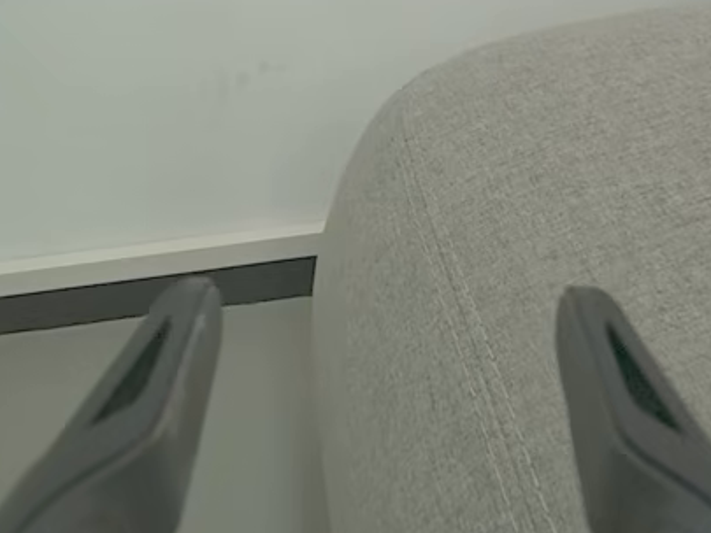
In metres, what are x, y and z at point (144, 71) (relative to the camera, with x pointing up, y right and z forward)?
(0.131, -0.141, 0.578)

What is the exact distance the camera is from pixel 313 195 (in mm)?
657

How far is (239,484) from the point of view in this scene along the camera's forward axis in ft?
1.924

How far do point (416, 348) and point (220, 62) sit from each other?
1.257 feet

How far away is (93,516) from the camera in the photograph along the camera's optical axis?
0.261 ft

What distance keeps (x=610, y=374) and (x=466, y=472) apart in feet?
0.427

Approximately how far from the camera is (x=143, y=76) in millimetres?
581

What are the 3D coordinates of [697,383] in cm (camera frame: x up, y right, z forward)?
(-2.7, 7.8, 19.2)

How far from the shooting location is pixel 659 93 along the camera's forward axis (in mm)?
276

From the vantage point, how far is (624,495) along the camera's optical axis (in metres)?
0.081

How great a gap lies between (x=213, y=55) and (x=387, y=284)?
0.350m

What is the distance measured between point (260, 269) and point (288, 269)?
0.022 metres

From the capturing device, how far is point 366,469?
25.9 cm

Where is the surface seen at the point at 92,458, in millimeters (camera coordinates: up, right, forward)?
(-18, -25, 83)

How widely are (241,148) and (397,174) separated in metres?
0.340

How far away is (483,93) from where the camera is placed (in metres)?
0.310

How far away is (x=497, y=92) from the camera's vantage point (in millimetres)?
308
